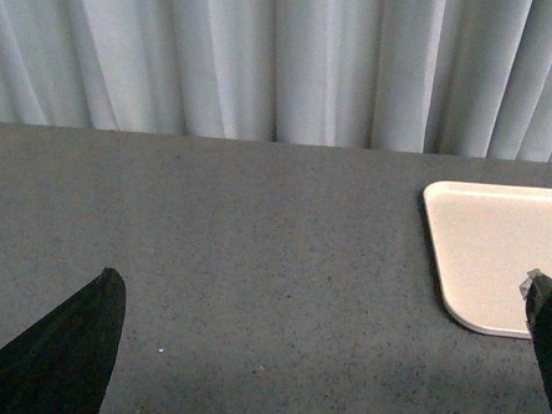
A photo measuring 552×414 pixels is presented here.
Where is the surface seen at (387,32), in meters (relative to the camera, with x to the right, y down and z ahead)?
(0.135, -0.211, 0.590)

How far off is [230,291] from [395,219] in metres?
0.210

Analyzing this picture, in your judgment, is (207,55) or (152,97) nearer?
(207,55)

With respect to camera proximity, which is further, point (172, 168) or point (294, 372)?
point (172, 168)

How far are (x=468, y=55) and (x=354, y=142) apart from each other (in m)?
0.187

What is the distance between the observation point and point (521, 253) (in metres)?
0.498

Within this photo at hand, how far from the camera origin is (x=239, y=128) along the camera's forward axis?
71.4cm

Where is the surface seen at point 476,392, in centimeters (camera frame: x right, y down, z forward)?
(14.4, 13.3, 36.1)

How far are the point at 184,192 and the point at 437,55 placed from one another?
0.345 metres

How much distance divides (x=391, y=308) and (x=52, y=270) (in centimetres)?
30.9

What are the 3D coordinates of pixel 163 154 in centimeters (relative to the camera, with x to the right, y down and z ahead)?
(-15.3, -7.2, 67.6)

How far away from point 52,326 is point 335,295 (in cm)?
37.7

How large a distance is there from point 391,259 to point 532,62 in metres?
0.302

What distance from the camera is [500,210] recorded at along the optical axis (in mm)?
562

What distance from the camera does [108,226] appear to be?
523 millimetres

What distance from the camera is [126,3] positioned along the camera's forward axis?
2.013 feet

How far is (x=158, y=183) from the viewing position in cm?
60.5

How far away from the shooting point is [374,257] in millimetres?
489

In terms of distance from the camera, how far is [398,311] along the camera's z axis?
0.427 meters

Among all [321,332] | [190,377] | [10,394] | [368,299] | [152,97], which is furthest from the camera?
[152,97]

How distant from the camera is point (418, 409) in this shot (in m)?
0.348

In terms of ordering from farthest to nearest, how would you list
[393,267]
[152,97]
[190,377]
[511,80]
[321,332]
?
[152,97] → [511,80] → [393,267] → [321,332] → [190,377]

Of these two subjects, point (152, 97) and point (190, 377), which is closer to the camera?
point (190, 377)
